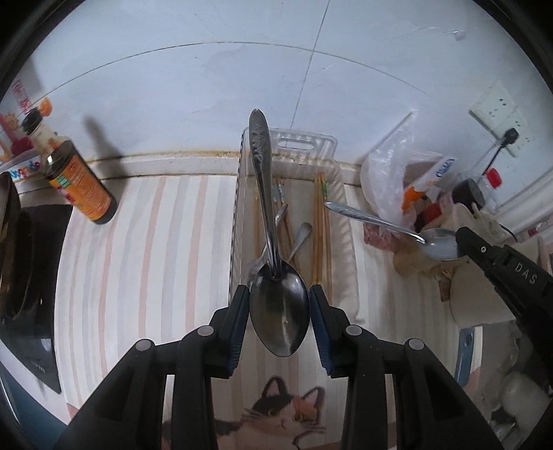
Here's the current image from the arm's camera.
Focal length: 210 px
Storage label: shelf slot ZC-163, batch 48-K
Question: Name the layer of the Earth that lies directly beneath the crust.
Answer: The mantle

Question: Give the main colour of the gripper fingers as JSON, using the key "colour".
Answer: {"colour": "black"}

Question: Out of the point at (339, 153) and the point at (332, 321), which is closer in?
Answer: The point at (332, 321).

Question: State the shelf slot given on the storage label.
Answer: ZC-163

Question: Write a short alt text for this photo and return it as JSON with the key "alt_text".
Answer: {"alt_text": "Robot grippers handling spoons above a utensil container on a striped cloth"}

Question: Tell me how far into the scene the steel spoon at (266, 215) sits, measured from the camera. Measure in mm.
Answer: 117 mm.

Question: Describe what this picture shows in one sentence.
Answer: A wide-angle view from above shows black gripper fingers around a metal spoon over a pale container of utensils, on a striped cloth with a cat design, while another black gripper at the right is by a second spoon.

